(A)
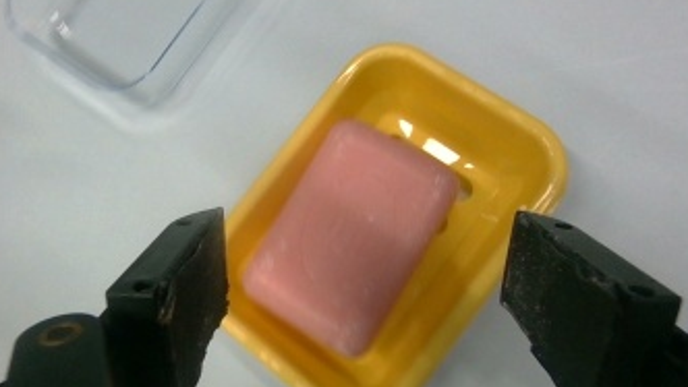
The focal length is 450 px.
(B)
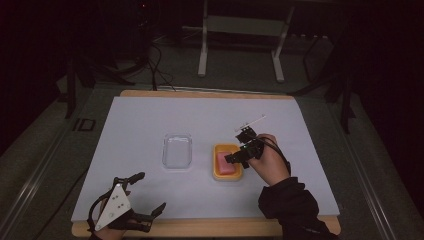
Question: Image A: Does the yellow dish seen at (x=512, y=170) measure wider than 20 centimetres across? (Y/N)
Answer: N

